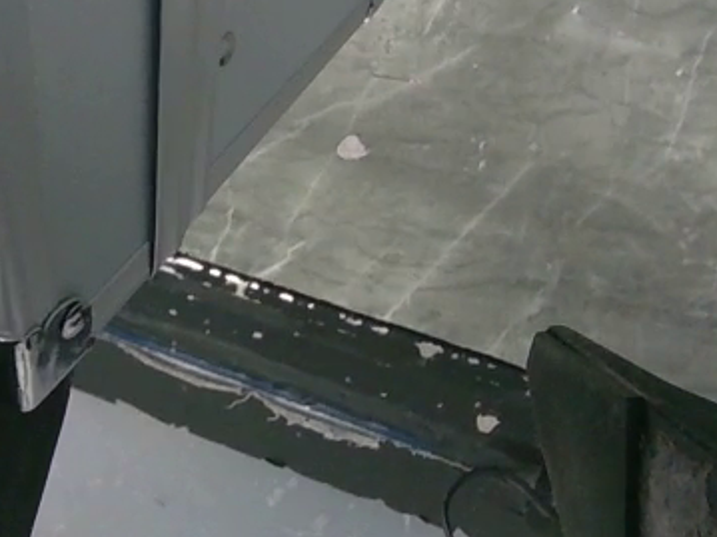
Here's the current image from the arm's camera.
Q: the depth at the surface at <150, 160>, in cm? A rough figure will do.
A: 12 cm.
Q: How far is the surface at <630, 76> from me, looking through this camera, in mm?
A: 214 mm.
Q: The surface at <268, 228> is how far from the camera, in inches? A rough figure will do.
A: 12 in.
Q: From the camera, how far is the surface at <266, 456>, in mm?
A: 385 mm.
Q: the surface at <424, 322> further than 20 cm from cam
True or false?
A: True.
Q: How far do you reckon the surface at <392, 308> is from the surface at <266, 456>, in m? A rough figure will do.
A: 0.13 m.
